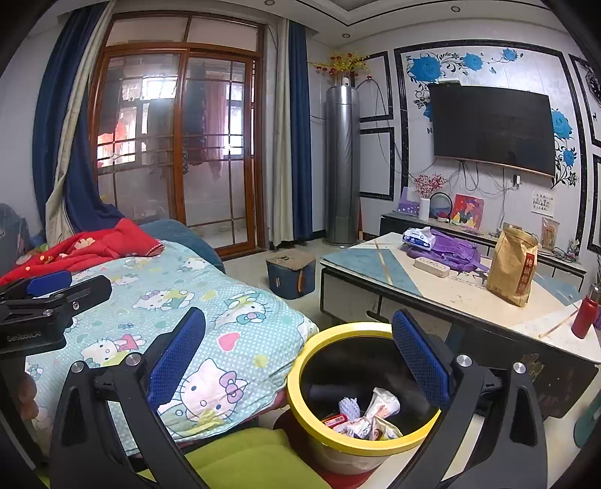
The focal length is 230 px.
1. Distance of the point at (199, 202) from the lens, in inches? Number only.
78.5
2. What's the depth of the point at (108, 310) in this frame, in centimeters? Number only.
32.5
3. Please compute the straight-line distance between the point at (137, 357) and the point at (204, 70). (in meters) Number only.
2.478
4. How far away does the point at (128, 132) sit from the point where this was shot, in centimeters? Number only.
136.3
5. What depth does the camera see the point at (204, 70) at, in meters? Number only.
1.606
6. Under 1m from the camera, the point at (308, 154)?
No.
